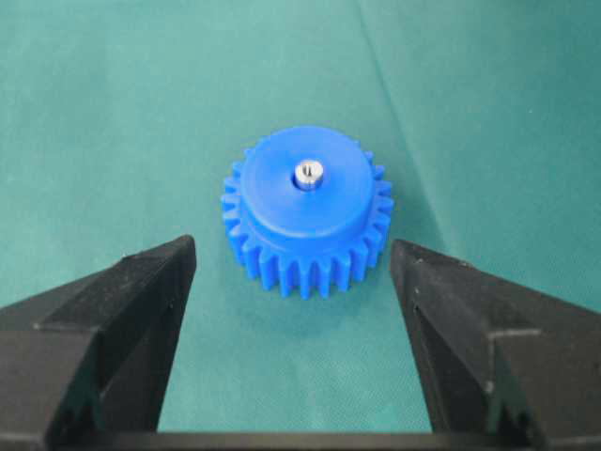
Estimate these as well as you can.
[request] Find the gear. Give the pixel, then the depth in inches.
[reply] 306,209, 10.2 inches
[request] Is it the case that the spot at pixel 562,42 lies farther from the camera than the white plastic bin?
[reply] This image doesn't seem to have a white plastic bin in it.
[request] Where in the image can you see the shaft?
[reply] 308,173
